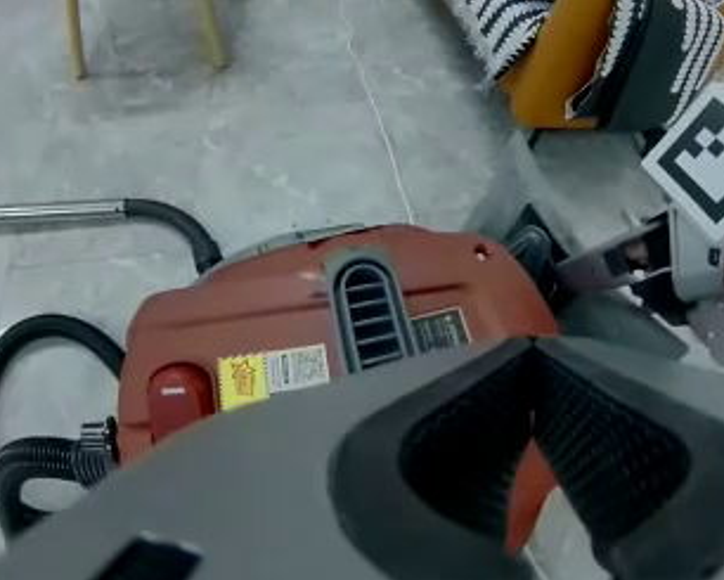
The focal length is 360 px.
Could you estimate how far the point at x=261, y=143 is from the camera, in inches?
Around 32.2 inches
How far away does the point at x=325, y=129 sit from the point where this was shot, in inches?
Around 33.4 inches
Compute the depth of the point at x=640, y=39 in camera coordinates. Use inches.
Around 16.5 inches
